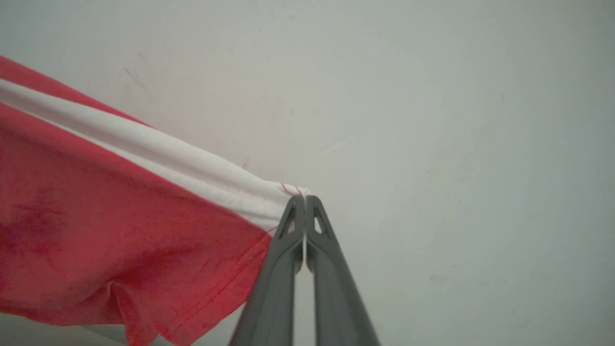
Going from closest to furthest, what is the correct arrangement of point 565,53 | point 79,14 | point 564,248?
point 565,53 < point 79,14 < point 564,248

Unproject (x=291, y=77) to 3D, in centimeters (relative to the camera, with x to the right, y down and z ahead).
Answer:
(-1.4, -9.8, 24.5)

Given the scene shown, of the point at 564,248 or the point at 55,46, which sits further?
the point at 564,248

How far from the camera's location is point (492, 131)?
0.805 feet

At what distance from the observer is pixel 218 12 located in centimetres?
23.1

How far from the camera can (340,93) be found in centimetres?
24.7

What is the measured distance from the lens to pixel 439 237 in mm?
293

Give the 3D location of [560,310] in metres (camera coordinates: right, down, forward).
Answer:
(0.371, 0.200, 0.320)

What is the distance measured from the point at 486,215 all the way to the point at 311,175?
0.215m

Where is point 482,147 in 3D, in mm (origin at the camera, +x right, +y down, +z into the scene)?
(191, -27, 252)

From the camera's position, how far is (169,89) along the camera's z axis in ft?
0.853

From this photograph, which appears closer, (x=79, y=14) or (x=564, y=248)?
(x=79, y=14)

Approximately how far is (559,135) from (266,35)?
32.4 cm

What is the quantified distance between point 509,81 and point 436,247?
0.202 meters

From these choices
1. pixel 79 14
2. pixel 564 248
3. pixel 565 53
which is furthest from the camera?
pixel 564 248

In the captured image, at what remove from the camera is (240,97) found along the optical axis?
0.256 metres

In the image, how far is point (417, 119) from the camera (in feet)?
0.814

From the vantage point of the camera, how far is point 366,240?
0.305 metres

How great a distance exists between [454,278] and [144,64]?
1.509ft

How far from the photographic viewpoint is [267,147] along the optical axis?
273 millimetres

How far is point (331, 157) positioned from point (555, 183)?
258 millimetres

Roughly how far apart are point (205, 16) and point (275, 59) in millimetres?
80
